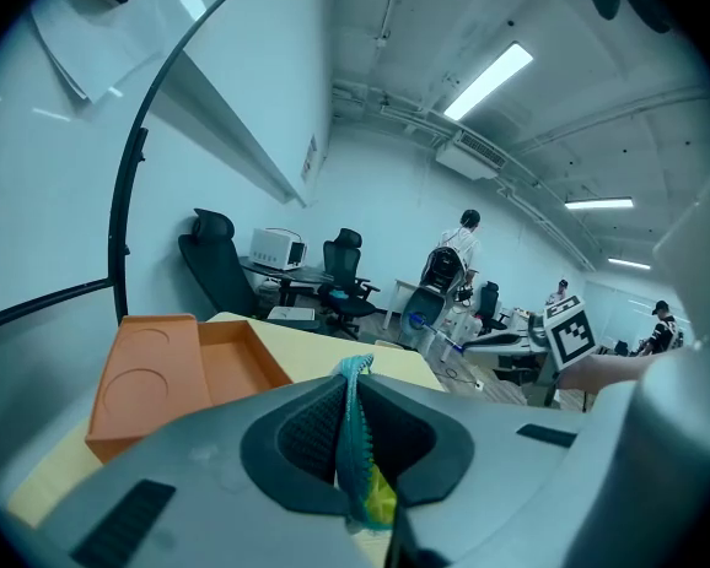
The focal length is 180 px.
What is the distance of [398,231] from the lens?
2.951m

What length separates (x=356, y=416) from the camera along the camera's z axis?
8.8 cm

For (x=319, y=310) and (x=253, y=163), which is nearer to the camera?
(x=253, y=163)

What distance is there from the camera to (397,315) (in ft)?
10.139

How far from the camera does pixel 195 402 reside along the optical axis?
13.9cm

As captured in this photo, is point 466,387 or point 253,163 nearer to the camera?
point 253,163

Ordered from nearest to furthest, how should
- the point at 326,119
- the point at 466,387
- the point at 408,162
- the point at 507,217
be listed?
1. the point at 466,387
2. the point at 326,119
3. the point at 408,162
4. the point at 507,217

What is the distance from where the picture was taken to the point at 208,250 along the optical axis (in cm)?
73.8

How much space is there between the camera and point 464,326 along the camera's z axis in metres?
2.954

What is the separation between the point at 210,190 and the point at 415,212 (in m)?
2.866

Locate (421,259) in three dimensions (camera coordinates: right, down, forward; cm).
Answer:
(114.4, -42.0, 307.4)

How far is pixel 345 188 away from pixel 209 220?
242.6cm

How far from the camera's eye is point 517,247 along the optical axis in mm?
3209

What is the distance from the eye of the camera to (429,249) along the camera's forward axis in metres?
3.053

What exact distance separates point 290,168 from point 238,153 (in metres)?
0.666

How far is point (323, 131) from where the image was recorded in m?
2.121

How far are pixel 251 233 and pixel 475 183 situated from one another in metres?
3.740

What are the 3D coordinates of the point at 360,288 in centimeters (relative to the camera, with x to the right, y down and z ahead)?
(6.6, 5.8, 218.2)

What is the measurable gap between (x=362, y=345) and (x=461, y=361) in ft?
7.467

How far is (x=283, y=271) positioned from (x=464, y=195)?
132.34 inches

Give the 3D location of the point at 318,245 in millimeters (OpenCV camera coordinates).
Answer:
(-574, -610, 2887)

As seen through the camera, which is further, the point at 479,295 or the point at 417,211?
the point at 479,295

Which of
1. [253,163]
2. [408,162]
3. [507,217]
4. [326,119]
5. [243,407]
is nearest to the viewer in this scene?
[243,407]
